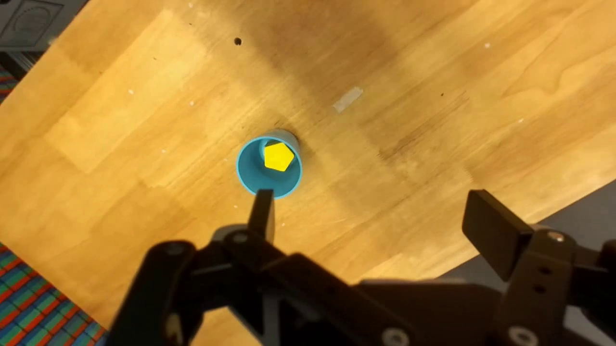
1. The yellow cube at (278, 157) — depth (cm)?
~46.0 centimeters
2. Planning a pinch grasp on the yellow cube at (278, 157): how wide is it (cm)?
~4.0 centimeters
